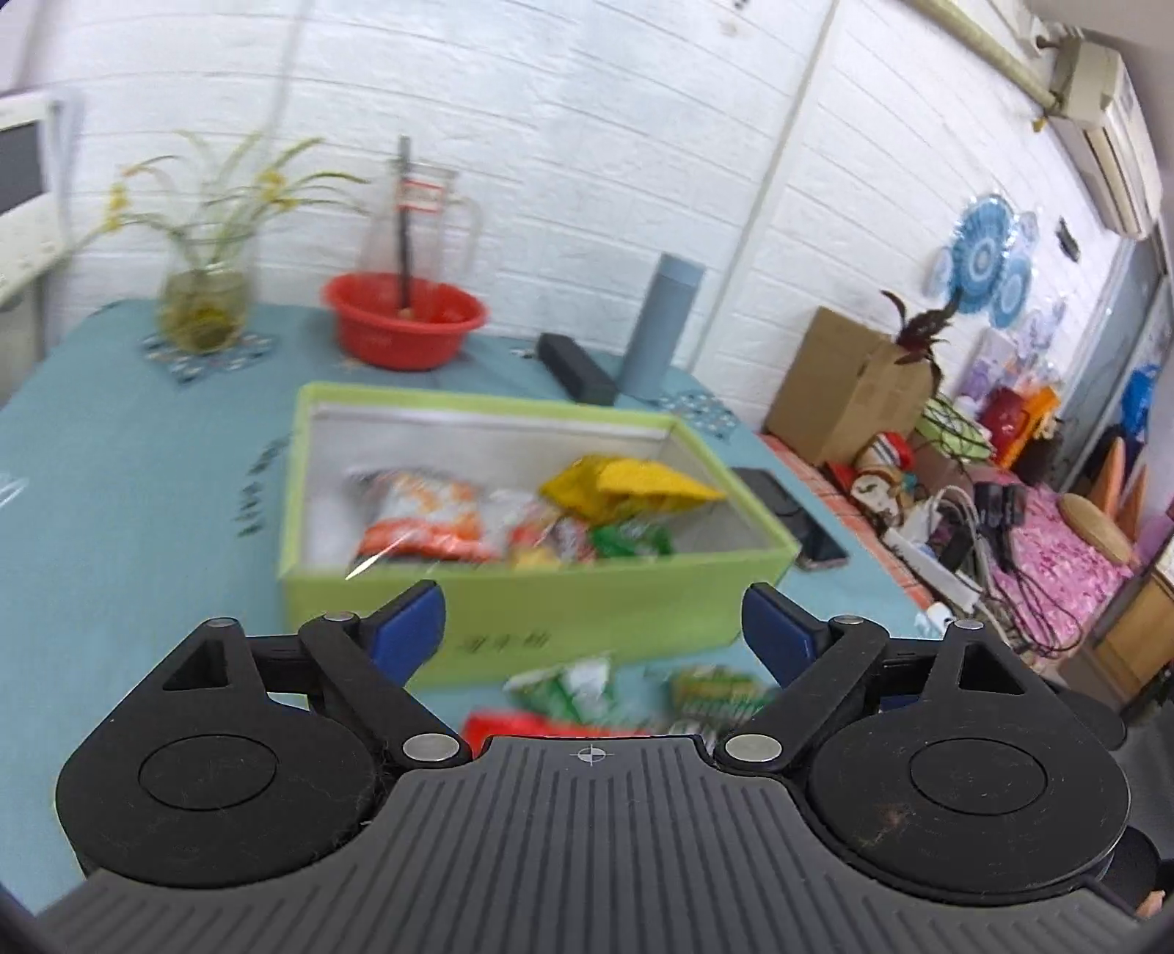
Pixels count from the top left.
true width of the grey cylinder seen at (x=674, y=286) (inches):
2.1
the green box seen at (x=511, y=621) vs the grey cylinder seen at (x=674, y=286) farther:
grey cylinder
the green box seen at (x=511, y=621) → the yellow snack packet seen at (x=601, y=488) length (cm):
12.0
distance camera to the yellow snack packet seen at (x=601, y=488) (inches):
13.5
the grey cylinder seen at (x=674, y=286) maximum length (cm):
18.0
